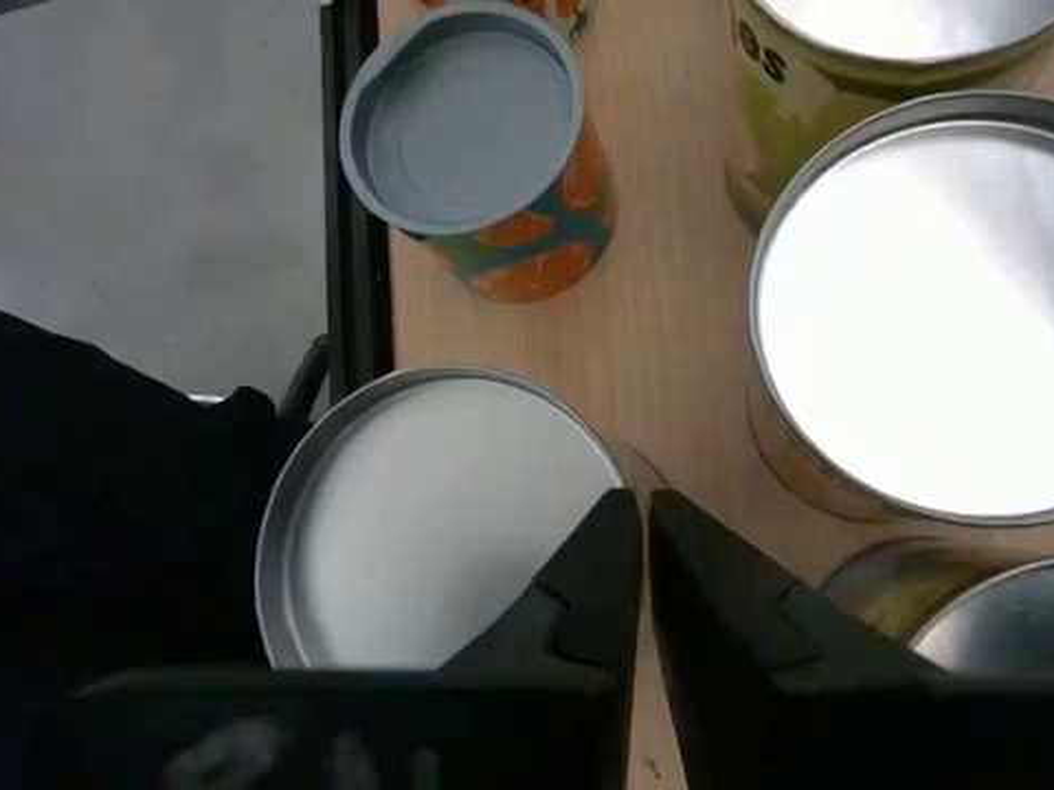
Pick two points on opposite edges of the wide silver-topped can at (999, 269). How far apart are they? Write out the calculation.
Physical size ≈ 6.6 cm
Endpoints: (999, 119), (999, 523)
Size in pixels = 523 - 119 = 404 px
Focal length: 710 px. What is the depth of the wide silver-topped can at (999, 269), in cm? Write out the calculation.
Depth = focal length · physical size / size in pixels = 710 · 6.6 / 404 = 11.6 cm
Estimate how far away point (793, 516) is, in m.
0.20
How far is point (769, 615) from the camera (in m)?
0.06
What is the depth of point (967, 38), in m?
0.12
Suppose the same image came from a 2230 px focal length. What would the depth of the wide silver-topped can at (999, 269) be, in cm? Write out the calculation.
Depth = focal length · physical size / size in pixels = 2230 · 6.6 / 404 = 36.4 cm
